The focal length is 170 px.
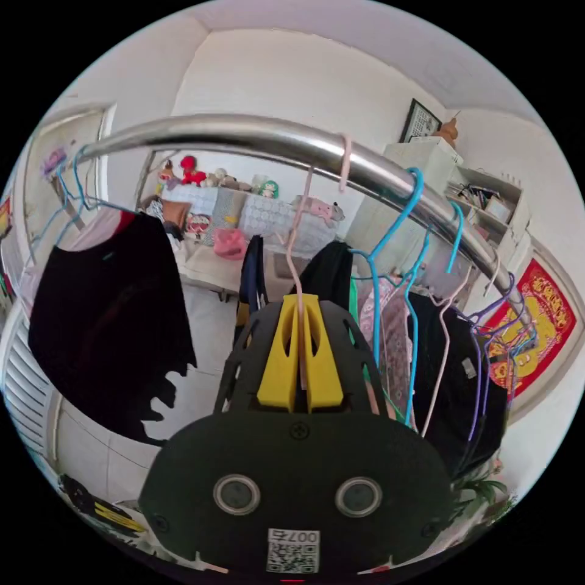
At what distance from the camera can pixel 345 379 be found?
0.064 meters

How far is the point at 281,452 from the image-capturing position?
0.039 meters

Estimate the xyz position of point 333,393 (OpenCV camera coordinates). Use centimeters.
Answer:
(1.6, 3.7, 6.0)

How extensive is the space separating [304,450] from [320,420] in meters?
0.011

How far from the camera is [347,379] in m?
0.064

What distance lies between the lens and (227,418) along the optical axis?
0.047 metres

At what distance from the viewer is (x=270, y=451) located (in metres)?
0.039

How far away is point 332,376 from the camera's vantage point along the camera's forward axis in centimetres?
6.6

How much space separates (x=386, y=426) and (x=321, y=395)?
0.089 ft

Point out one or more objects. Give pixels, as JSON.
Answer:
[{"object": "steel rail", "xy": [256, 139]}, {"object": "pink hanger", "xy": [289, 250]}]

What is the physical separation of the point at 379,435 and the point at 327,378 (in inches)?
1.20

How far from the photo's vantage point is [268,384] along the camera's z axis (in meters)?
0.064

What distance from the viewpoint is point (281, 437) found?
4.2 centimetres

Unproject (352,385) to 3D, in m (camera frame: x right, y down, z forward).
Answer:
(0.024, 0.035, 0.062)
